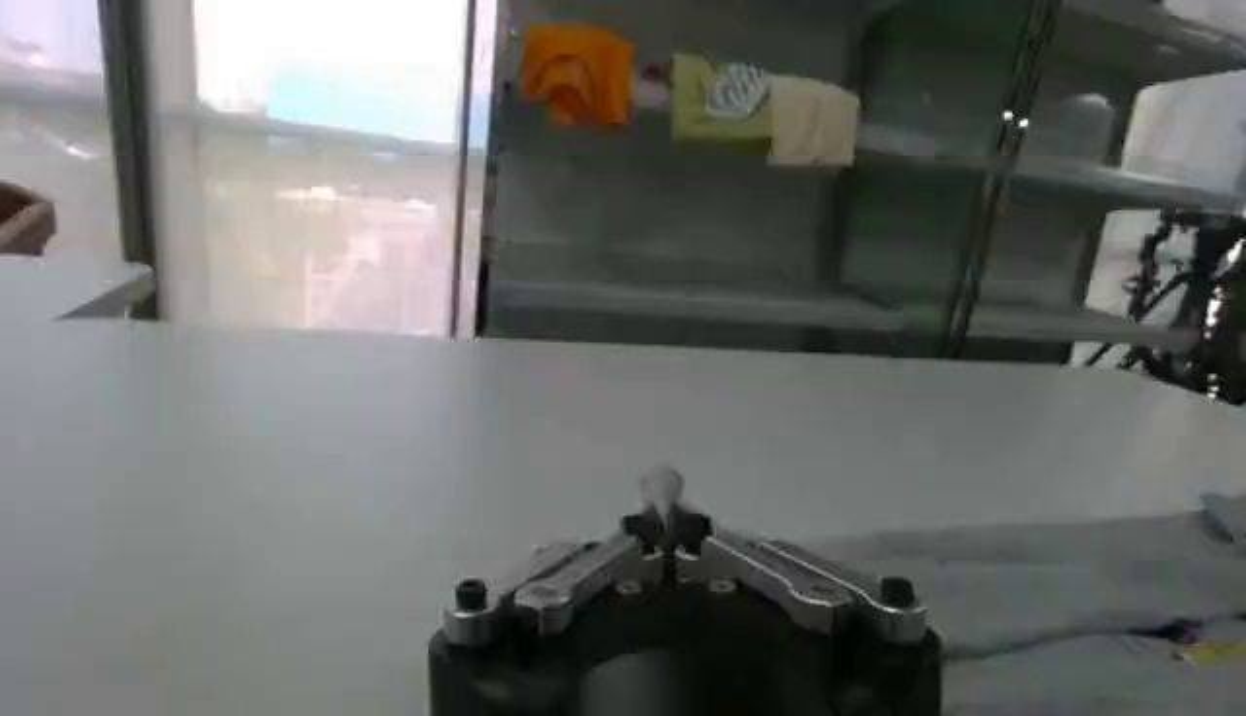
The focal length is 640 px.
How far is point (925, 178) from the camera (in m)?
1.55
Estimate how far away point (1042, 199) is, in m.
1.86
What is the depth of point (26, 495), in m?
0.27
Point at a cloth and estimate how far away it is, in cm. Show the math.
Location: (577, 59)
Edges: (520, 71), (629, 77)
Size in the image = √((629 - 520)² + (77 - 71)²) = 109 px
Physical size ≈ 17.9 cm
Distance = focal length × physical size / size in the image = 640 × 17.9 / 109 = 105.1 cm
